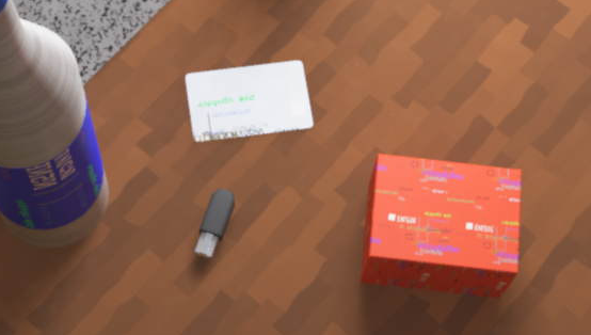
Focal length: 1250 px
Of the box at pixel <442, 226> and point <41, 108>, the one farther from the camera is the box at pixel <442, 226>.
Along the camera's viewing axis, point <111, 85> is 899 mm out.
The vector from point <498, 269> to the plug at pixel <214, 222> has a length of 194 mm.
